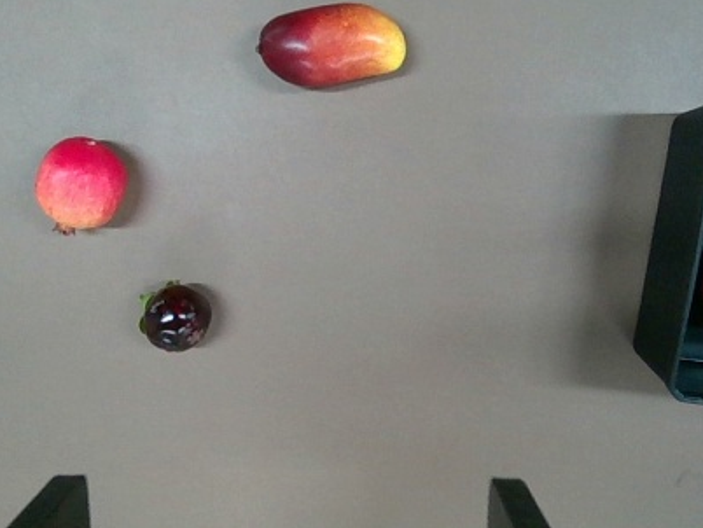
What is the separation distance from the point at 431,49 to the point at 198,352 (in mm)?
353

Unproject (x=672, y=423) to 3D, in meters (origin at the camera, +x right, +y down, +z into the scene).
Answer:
(0.303, 0.151, 0.648)

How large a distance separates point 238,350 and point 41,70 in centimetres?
31.7

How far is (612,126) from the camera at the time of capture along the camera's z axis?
60.7cm

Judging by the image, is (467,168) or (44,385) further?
(44,385)

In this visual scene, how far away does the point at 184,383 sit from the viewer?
65.3 cm

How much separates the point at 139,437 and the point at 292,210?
27.3cm

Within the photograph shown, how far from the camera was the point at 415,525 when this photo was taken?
2.197 ft

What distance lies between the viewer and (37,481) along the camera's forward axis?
67.3 centimetres

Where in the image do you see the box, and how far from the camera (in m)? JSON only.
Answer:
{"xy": [667, 270], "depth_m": 0.572}

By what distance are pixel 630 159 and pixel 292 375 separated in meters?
0.367

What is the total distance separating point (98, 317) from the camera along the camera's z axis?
2.113 ft

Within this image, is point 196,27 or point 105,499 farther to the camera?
point 105,499

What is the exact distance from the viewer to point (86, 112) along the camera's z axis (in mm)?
613

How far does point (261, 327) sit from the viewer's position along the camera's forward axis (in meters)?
0.642

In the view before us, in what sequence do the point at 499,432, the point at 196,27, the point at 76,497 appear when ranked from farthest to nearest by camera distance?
the point at 499,432 > the point at 196,27 > the point at 76,497

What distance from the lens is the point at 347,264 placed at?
2.068 ft

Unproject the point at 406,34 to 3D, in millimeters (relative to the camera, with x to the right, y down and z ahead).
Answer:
(48, -203, 597)
